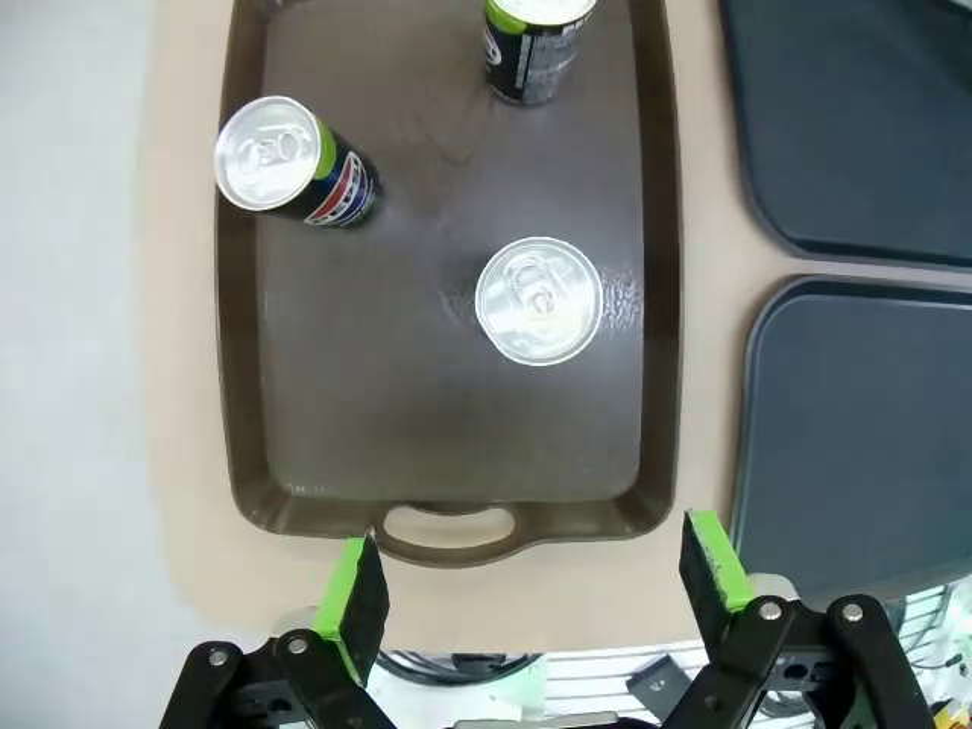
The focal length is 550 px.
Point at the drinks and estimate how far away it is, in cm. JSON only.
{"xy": [535, 298], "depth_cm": 21.5}
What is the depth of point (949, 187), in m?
0.314
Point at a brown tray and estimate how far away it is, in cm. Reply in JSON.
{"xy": [457, 535], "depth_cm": 35.2}
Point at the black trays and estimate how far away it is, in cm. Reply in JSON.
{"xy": [851, 441], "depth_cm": 35.1}
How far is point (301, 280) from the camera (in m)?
0.329
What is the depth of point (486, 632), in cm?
38.2
